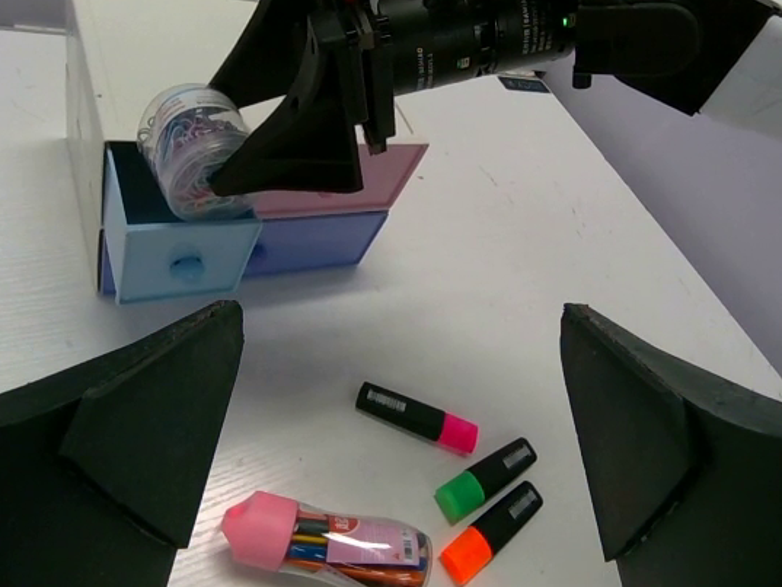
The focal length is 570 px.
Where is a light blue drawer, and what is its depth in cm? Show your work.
Pixel: (165, 257)
Edge pixels: (104, 222), (259, 222)
Size in the image = 259 - 104 = 155 px
Actual size ≈ 9.0 cm
Distance = focal length × actual size / size in the image = 570 × 9.0 / 155 = 33.1 cm
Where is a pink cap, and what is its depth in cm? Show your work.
Pixel: (259, 523)
Edge pixels: (223, 520), (290, 537)
Size in the image = √((290 - 223)² + (537 - 520)²) = 69 px
Actual size ≈ 4.3 cm
Distance = focal length × actual size / size in the image = 570 × 4.3 / 69 = 35.5 cm
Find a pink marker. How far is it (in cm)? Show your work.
Pixel: (456, 434)
Edge pixels: (360, 393), (476, 443)
Size in the image = √((476 - 360)² + (443 - 393)²) = 126 px
Actual size ≈ 10.6 cm
Distance = focal length × actual size / size in the image = 570 × 10.6 / 126 = 48.0 cm
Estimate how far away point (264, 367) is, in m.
0.451
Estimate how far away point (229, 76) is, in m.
0.322
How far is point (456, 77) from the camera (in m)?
0.297
